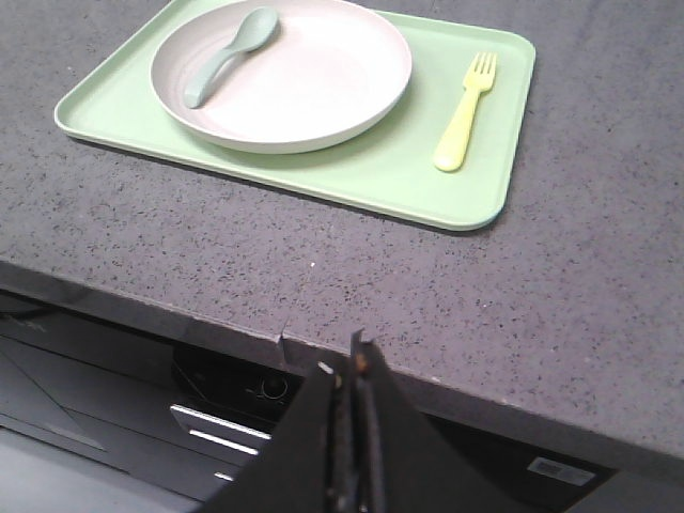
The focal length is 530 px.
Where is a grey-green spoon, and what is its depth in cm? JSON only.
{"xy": [258, 27], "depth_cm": 51.2}
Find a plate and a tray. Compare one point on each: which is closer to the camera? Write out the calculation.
Plate: pixel (333, 70), depth: about 49.1 cm
Tray: pixel (381, 171), depth: about 40.8 cm
Comparison: 40.8 < 49.1
Closer: tray
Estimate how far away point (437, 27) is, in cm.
52.8
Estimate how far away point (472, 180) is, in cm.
40.1
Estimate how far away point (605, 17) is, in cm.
54.9
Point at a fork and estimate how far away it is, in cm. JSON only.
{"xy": [478, 80], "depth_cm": 47.6}
